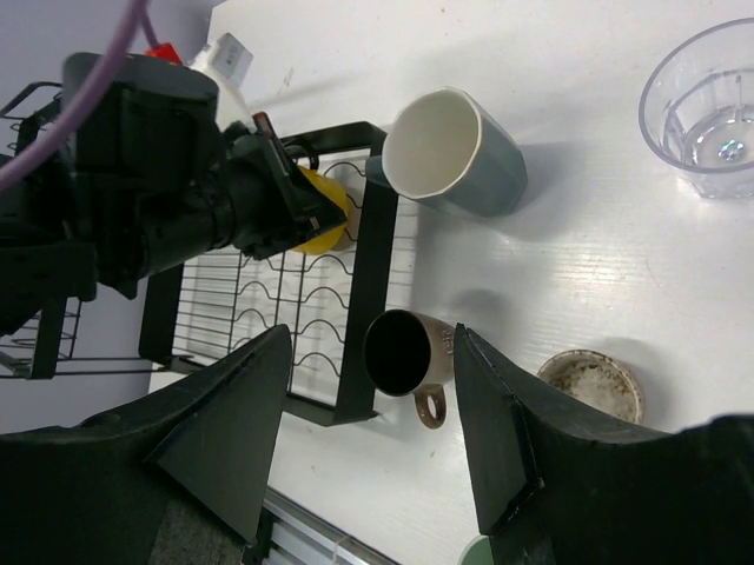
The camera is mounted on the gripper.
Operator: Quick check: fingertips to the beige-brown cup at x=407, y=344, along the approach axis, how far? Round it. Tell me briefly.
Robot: 13 cm in the pointing direction.
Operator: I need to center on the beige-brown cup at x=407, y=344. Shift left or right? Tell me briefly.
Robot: My answer: right.
